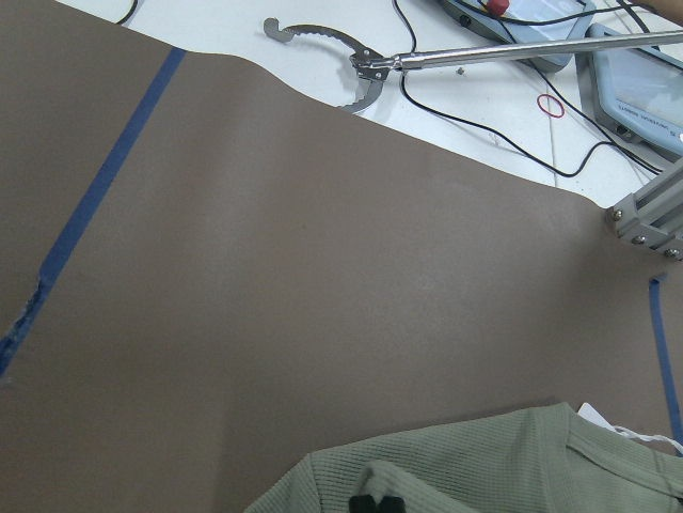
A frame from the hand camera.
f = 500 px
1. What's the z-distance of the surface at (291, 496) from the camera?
It's roughly 9.4 inches from the lens.
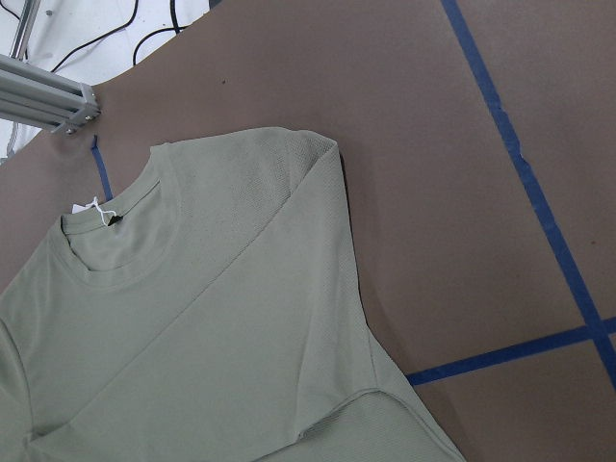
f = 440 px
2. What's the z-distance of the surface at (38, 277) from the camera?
It's roughly 21.9 inches from the lens.
